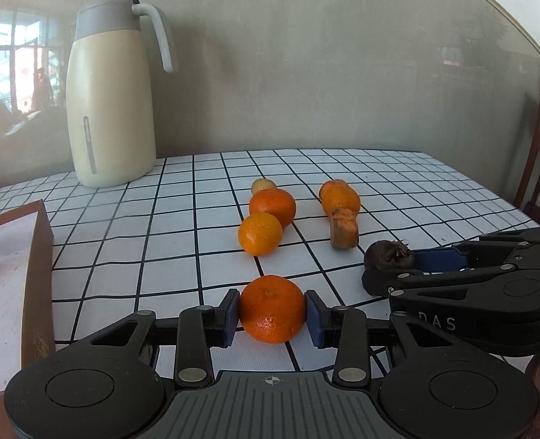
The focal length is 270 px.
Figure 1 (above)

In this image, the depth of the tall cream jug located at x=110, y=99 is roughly 28 centimetres.
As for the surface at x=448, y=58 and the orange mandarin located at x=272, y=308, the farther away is the surface at x=448, y=58.
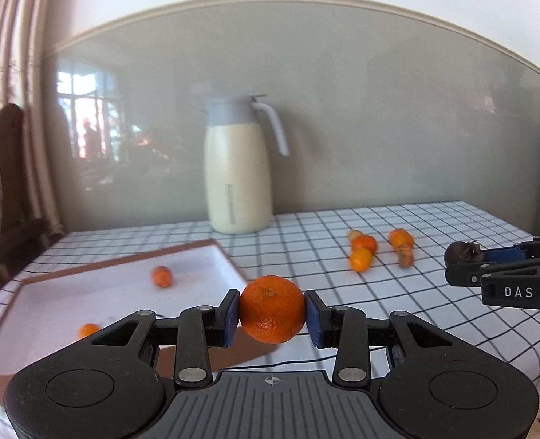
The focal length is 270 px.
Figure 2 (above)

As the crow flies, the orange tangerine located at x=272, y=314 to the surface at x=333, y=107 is 60 centimetres.
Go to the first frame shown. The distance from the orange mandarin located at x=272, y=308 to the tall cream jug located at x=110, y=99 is 32 centimetres.
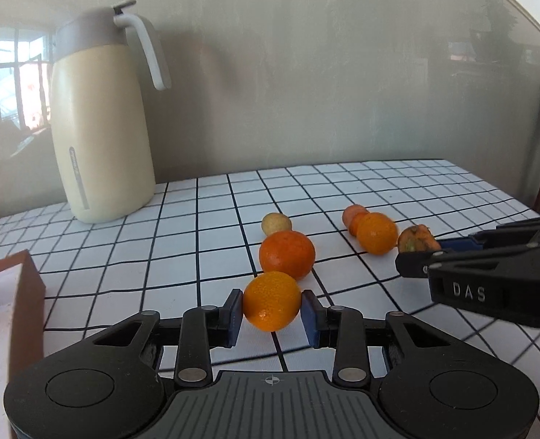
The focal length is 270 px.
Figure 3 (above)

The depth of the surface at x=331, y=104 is 44 centimetres.
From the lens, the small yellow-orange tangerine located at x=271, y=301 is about 13 centimetres away.
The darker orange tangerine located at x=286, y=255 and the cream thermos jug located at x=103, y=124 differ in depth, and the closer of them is the darker orange tangerine.
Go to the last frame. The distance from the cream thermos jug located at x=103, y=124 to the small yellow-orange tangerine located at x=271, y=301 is 27 centimetres.
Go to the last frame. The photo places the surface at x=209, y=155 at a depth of 43 centimetres.
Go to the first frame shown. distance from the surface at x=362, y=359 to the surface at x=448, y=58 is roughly 74 centimetres
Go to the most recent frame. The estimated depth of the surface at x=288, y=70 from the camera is 39 centimetres.
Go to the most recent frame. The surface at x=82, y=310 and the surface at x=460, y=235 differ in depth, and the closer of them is the surface at x=82, y=310.
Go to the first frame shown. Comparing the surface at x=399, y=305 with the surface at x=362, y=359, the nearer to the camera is the surface at x=362, y=359.
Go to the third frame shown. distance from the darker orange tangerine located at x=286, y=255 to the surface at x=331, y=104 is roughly 35 centimetres
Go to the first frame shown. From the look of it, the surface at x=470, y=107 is 57 centimetres from the camera.
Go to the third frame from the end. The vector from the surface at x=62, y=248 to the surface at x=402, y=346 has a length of 28 centimetres.
